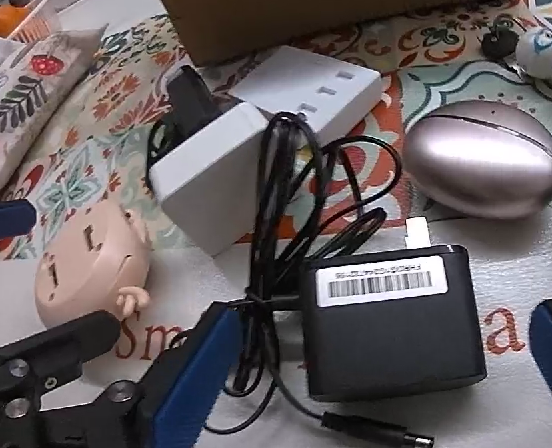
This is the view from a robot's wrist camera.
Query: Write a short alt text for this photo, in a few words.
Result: Power adapter and other small items on a patterned cloth
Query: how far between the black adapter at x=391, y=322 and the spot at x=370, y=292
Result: ~0.011 m
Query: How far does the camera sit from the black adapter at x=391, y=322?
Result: ~0.109 m
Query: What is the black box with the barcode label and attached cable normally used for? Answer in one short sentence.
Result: It is a power adapter, used to supply electricity from a wall socket to a device.
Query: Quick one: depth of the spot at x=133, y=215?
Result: ~0.188 m
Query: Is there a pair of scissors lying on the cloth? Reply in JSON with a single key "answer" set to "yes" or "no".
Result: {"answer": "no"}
